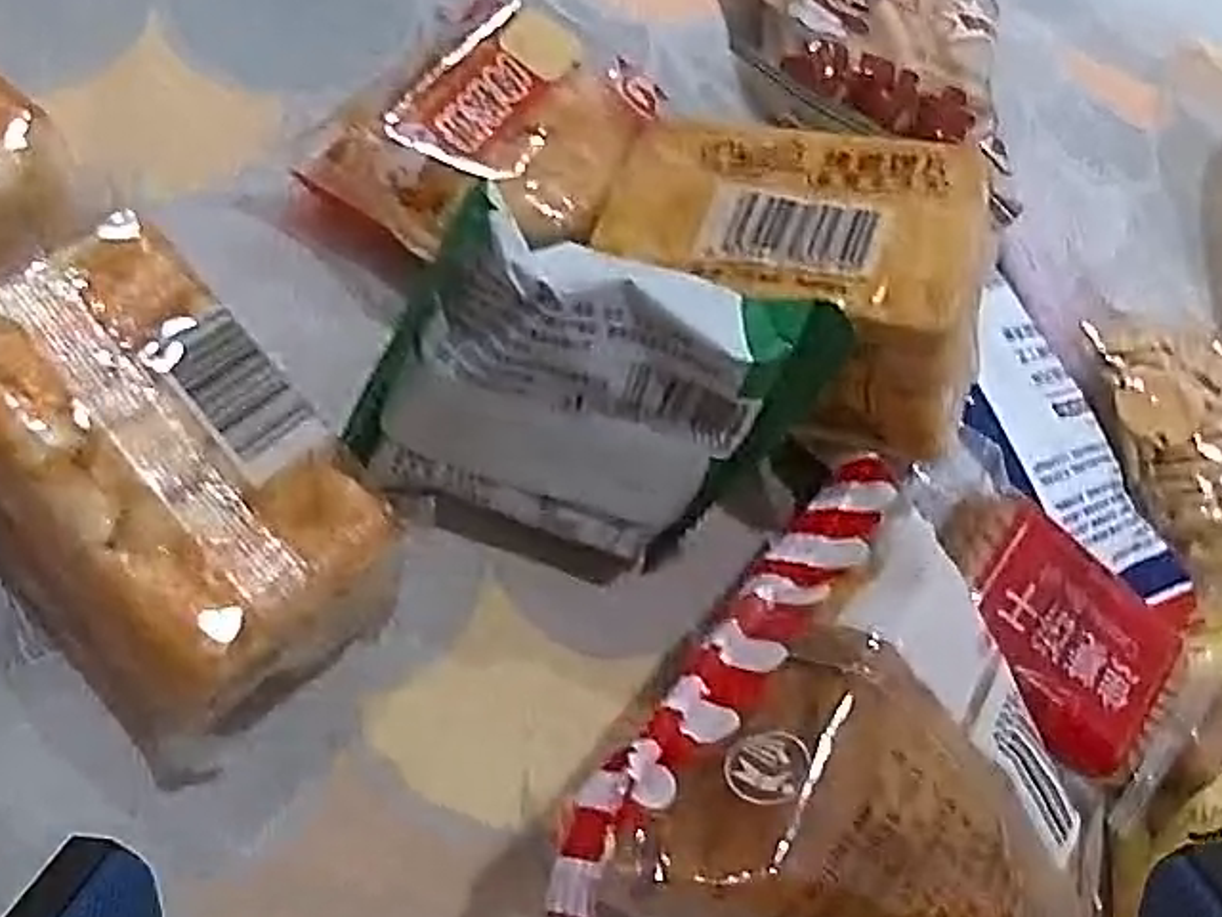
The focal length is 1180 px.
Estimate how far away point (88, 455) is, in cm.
16.3
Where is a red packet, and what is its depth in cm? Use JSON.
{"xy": [1085, 642], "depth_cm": 22.0}
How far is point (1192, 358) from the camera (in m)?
0.275
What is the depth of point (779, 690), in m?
0.170
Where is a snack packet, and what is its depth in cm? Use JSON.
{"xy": [564, 392], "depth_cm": 19.5}
